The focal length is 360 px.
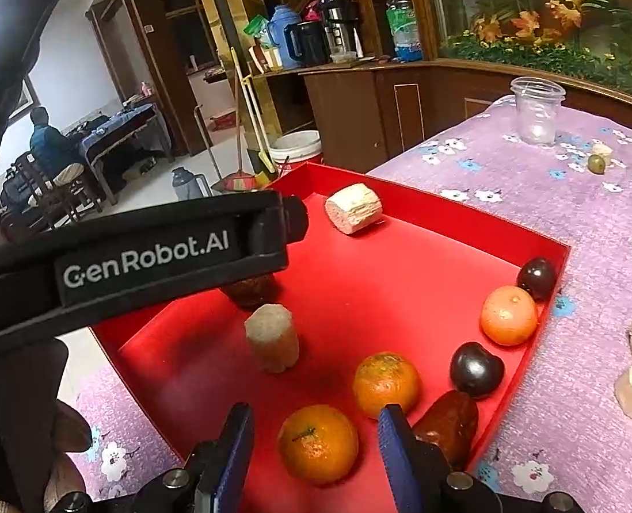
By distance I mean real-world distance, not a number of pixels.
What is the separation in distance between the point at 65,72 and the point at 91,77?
0.398 metres

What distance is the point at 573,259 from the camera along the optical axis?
0.722 ft

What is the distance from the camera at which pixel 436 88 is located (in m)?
1.309

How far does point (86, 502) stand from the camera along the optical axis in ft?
0.177

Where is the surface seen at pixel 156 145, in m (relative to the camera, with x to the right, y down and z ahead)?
(-1.771, -1.323, 3.603)

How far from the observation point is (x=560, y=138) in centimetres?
41.1

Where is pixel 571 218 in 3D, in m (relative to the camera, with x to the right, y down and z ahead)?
(0.231, -0.046, 0.260)

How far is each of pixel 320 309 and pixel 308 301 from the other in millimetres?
11

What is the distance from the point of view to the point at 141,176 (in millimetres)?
3439

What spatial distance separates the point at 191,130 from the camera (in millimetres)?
3390

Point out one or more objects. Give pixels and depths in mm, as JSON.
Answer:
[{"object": "red rectangular tray", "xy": [434, 223], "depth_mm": 258}]

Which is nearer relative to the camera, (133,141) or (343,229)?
(343,229)

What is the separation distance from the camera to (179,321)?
0.238 metres

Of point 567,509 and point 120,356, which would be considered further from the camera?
point 120,356

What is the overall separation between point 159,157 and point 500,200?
407.6 cm

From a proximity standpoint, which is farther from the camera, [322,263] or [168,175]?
[168,175]

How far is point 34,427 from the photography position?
0.069m

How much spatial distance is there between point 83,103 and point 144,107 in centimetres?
128.0
